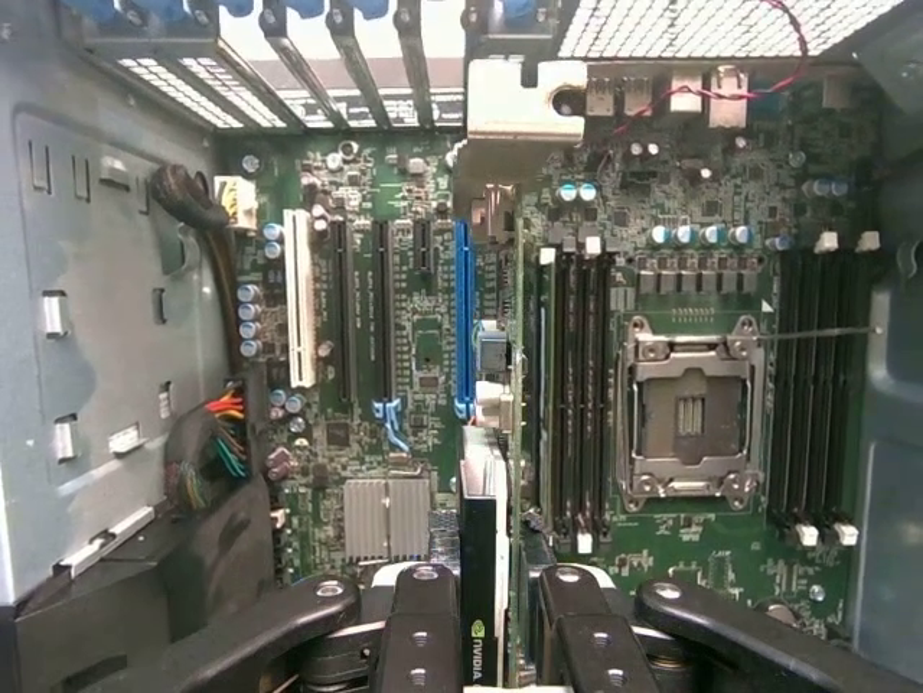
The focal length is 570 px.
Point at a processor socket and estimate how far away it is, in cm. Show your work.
Position in the image: (690, 390)
Opposite edges: (690, 335), (690, 495)
Size in pixels = 495 - 335 = 160 px
Actual size ≈ 8.3 cm
Distance from the camera = focal length * actual size / size in pixels = 570 * 8.3 / 160 = 29.6 cm
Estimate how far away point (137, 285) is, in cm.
21.4
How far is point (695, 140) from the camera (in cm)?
27.7
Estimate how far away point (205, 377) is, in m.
0.266
